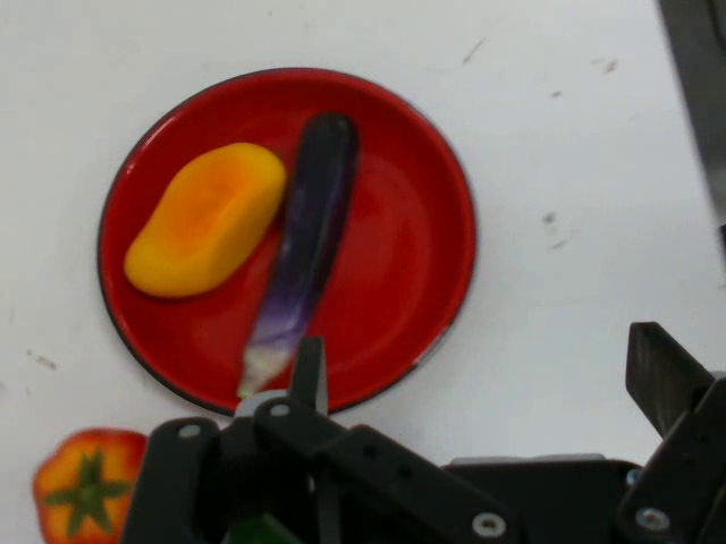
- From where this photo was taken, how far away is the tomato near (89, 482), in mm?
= 362
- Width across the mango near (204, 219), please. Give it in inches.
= 2.5
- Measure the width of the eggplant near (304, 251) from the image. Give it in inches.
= 1.4
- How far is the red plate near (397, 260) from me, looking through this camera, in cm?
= 44.7
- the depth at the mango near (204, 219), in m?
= 0.415
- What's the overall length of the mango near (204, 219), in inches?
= 4.5
